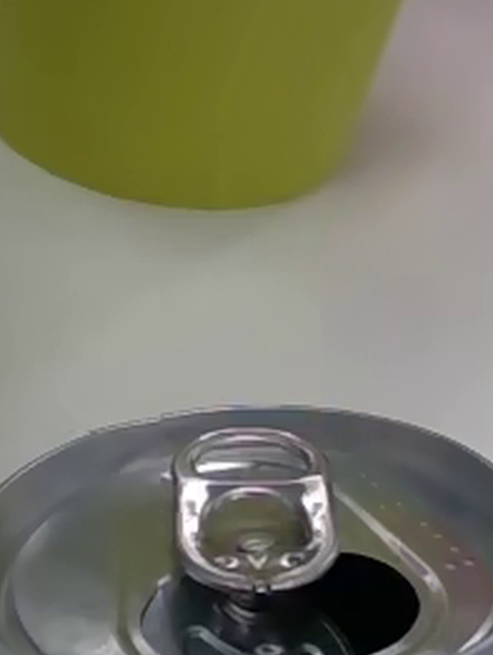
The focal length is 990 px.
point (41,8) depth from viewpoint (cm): 34.0
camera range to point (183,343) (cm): 31.3
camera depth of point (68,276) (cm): 33.1
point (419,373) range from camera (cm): 31.9
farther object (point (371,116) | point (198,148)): point (371,116)
